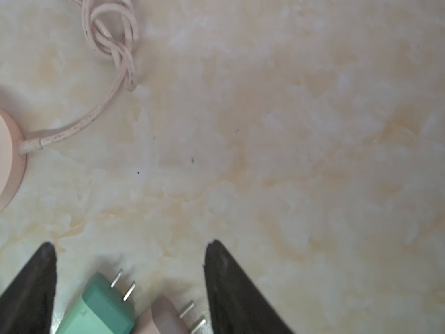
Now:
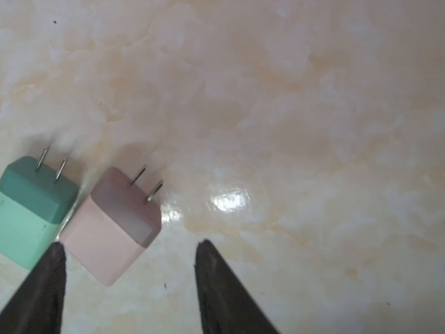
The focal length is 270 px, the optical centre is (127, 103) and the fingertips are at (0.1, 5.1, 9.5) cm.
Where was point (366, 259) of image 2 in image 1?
out of view
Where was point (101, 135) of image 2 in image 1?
[157, 266]
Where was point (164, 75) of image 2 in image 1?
[209, 229]
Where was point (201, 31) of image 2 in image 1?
[237, 203]
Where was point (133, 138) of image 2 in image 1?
[181, 274]
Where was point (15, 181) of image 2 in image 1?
[98, 296]
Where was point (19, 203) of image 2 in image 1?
[97, 316]
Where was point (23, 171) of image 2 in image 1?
[104, 288]
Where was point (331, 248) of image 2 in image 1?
out of view
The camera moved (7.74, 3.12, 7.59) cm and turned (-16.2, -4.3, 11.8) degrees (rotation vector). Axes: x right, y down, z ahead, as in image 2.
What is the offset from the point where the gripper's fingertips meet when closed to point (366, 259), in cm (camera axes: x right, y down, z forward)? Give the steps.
Same point in image 1: out of view, so can't triangulate
Depth ≈ 15.9 cm
Right of the camera ≈ 14.1 cm
Down from the camera ≈ 8.6 cm
Offset = (right, down, depth) − fingertips = (14.1, 8.6, 15.9) − (0.1, 5.1, 9.5) = (14.0, 3.5, 6.4) cm
Would the fingertips close on that exact spot? no
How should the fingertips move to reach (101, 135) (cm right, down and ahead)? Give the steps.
Same point in image 1: (157, 266)
Lens distortion: small
Corrected for the turn = (157, 266) rotated by (16.2, 4.3, -11.8) degrees = (195, 167)
Disparity in x = 195 − 101 = 94 px
Pixels from centre = 195 − 127 = 68 px
Depth = (focal length × move right − pixels from centre × move ahead) ÷ disparity = (270 × 7.74 − 68 × 7.59) ÷ 94 = (2089.8 − 516.12) ÷ 94 = 1573.68 ÷ 94 = 16.7 cm
Right of the camera ≈ -1.6 cm
Down from the camera ≈ 1.8 cm
Offset = (right, down, depth) − fingertips = (-1.6, 1.8, 16.7) − (0.1, 5.1, 9.5) = (-1.7, -3.3, 7.2) cm
Would the fingertips close on that exact spot? no
